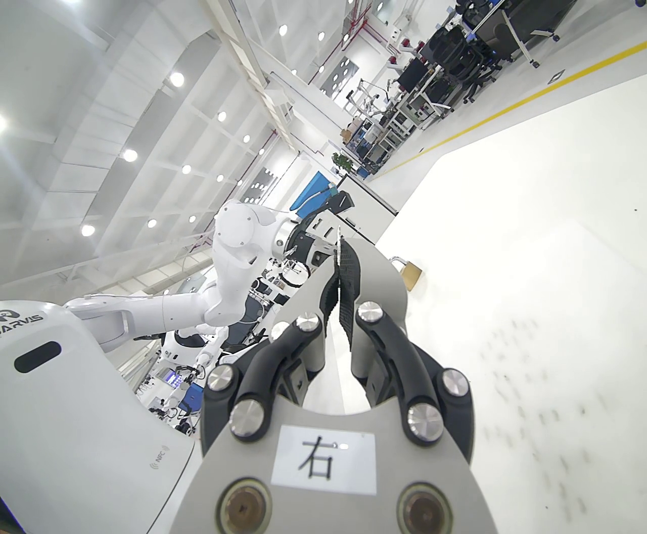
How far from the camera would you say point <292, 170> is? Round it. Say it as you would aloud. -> Six hundred forty-three centimetres
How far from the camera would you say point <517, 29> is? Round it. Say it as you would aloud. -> Two hundred twenty-six centimetres
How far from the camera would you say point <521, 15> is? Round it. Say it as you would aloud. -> Two hundred twelve centimetres
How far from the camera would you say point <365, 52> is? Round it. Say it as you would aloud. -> Five hundred eighty-nine centimetres
